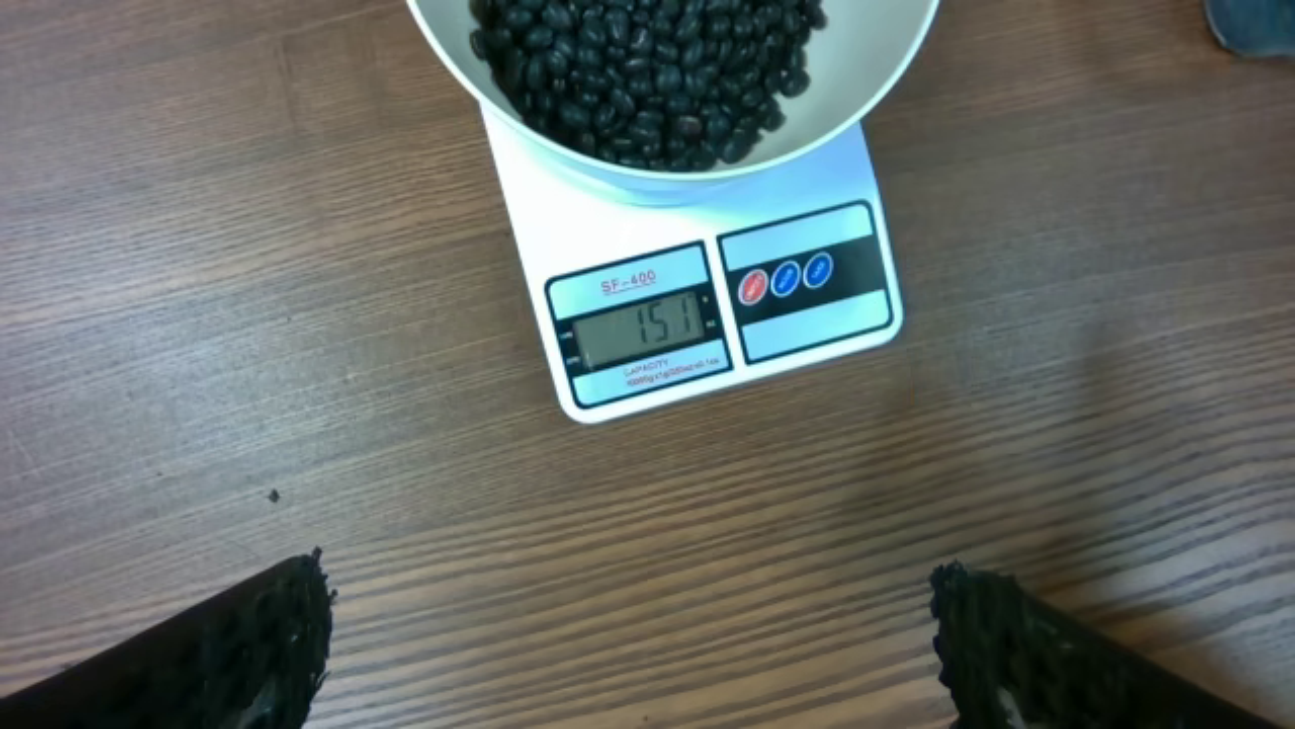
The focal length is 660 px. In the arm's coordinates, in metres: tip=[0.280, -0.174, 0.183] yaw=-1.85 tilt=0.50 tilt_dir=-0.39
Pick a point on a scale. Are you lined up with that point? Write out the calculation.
Scale: pixel (719, 304)
Spot straight below the gripper: (618, 460)
Error right in the image: about 0.040 m
Error up in the image: about 0.067 m
Image right, in the arm's axes = (cos(yaw), sin(yaw)) = (cos(-1.85), sin(-1.85)) = (-0.276, -0.961)
Image up, in the arm's axes = (-sin(yaw), cos(yaw)) = (0.961, -0.276)
Move = error right * image right + error up * image up = 0.040 * (-0.276, -0.961) + 0.067 * (0.961, -0.276) = (0.053, -0.057) m
Target = tip + move = (0.280, -0.174) + (0.053, -0.057) = (0.333, -0.231) m
Distance to move = sqrt(0.053^2 + (-0.057)^2) = 0.078 m
Lined up (within 0.02 m)? 0.078 >= 0.02, so no
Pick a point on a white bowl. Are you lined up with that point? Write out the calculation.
White bowl: pixel (887, 77)
Spot straight below the gripper: (618, 460)
Error right in the image: about 0.076 m
Error up in the image: about 0.124 m
Image right, in the arm's axes = (cos(yaw), sin(yaw)) = (cos(-1.85), sin(-1.85)) = (-0.276, -0.961)
Image up, in the arm's axes = (-sin(yaw), cos(yaw)) = (0.961, -0.276)
Move = error right * image right + error up * image up = 0.076 * (-0.276, -0.961) + 0.124 * (0.961, -0.276) = (0.098, -0.107) m
Target = tip + move = (0.280, -0.174) + (0.098, -0.107) = (0.378, -0.281) m
Distance to move = sqrt(0.098^2 + (-0.107)^2) = 0.145 m
Lined up (within 0.02 m)? 0.145 >= 0.02, so no
